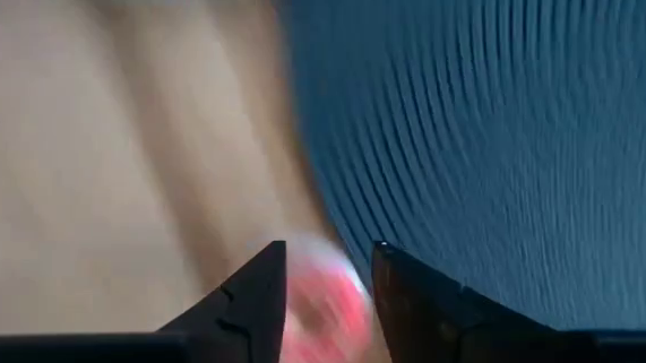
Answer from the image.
Operator: For pointing straight at the donut at <319, 316>, is the needed shift up or down in the camera frame?
Robot: In the picture, down.
Operator: How much reach is still needed along the approach axis to get level with the donut at <319, 316>?
Robot: Approx. 2.8 cm.
Operator: Measure the sideways offset of the donut at <319, 316> from the jaws.
Robot: 0.1 cm left to line up with the donut at <319, 316>.
